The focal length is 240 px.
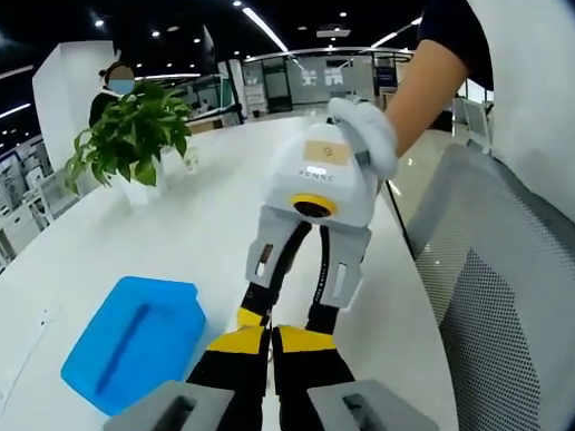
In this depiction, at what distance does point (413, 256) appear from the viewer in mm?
318

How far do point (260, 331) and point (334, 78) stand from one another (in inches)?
242.98

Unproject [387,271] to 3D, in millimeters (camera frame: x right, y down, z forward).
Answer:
(131, 71, 282)

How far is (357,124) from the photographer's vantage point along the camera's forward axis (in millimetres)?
126

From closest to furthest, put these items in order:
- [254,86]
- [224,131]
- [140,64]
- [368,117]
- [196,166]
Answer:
[368,117] < [196,166] < [224,131] < [140,64] < [254,86]

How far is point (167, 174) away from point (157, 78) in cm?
497.6

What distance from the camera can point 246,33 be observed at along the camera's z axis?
3.984m

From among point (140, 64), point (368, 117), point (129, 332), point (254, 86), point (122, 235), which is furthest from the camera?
point (254, 86)

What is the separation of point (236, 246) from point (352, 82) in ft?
19.936

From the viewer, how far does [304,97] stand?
17.359ft

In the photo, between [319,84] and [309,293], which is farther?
[319,84]

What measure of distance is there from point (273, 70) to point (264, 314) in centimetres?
600.5

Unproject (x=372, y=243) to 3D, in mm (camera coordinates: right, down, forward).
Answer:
(127, 41, 334)

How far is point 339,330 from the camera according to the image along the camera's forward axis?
0.722 feet

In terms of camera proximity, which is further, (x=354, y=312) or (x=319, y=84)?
(x=319, y=84)

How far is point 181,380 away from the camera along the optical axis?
0.176 meters

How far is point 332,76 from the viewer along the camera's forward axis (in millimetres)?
5044

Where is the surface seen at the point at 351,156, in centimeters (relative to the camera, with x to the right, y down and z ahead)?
(3.6, -3.3, 12.6)

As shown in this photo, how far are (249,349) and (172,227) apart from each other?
1.391ft

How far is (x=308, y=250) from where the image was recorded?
0.341 m

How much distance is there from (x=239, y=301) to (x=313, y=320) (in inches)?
5.38

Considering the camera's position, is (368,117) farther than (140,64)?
No

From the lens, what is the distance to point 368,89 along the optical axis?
203.13 inches
